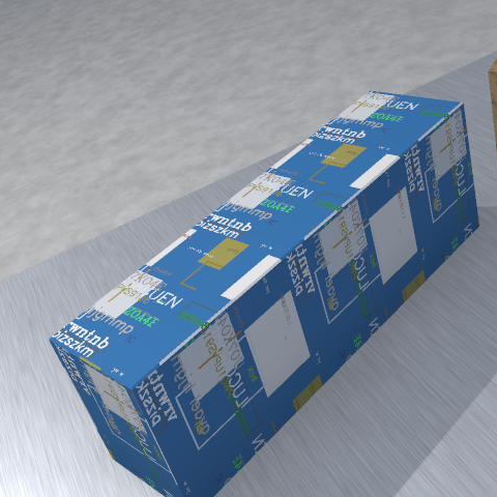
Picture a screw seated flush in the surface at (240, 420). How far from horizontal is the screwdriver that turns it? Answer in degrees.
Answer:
0 deg.
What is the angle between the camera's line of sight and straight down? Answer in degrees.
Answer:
57 deg.
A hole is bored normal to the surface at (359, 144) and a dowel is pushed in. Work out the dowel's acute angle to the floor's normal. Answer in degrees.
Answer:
0 deg.
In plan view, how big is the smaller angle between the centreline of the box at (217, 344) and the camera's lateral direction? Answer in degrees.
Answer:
46 deg.
